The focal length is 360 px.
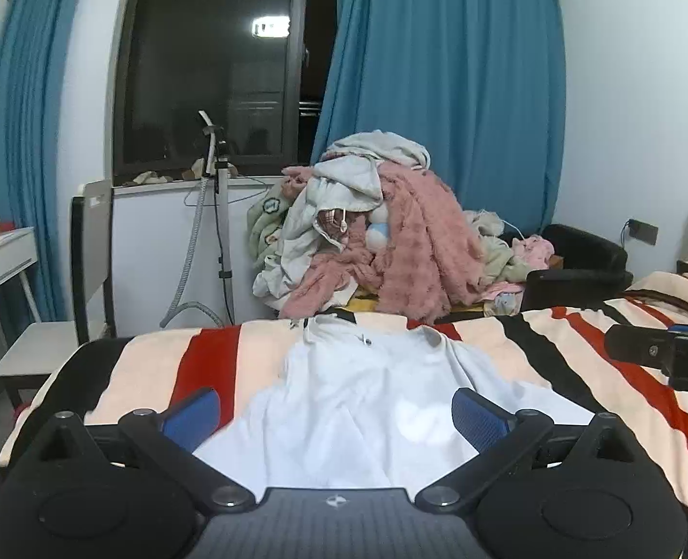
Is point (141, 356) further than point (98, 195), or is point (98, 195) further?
point (98, 195)

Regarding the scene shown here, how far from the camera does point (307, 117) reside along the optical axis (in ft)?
5.391

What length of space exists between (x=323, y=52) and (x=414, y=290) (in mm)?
1298

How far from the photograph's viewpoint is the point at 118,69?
4.161 feet

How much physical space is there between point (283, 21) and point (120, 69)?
2.740 ft

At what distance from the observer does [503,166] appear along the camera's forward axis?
5.730 ft

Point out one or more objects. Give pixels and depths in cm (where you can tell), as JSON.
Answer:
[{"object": "garment steamer pole", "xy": [220, 209], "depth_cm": 124.9}, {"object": "black sofa", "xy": [575, 267]}, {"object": "white T-shirt", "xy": [358, 402], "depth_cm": 44.8}, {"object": "striped bedspread", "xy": [575, 354], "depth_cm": 61.9}, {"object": "chair", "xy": [92, 267], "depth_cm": 87.9}]

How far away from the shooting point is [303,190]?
122.3 centimetres

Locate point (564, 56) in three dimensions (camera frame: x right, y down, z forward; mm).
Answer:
(1333, -1385, 1557)

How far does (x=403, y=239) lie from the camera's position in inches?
43.70

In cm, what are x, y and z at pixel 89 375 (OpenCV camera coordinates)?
(-38.2, 13.7, 42.6)

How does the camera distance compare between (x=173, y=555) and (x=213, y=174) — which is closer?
(x=173, y=555)

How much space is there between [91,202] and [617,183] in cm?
221.1

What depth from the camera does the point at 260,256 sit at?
1.394 metres

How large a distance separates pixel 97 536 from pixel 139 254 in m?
1.716

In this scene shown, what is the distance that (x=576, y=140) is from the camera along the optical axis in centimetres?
165.0

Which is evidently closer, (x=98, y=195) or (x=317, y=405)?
(x=317, y=405)

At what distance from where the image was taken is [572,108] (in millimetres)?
1625
